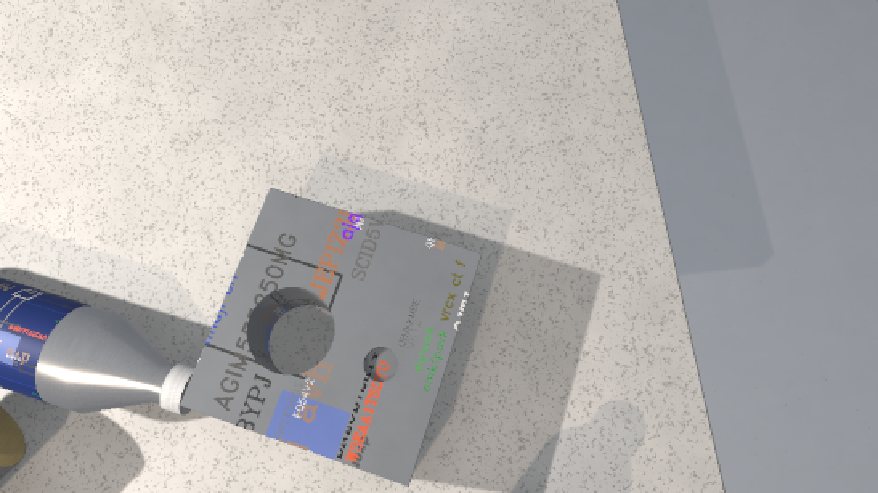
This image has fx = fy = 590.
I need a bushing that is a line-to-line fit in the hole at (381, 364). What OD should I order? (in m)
0.02 meters

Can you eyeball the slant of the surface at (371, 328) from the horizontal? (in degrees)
0 degrees

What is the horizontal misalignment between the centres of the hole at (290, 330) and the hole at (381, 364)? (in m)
0.06 meters

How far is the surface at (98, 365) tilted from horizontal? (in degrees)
26 degrees

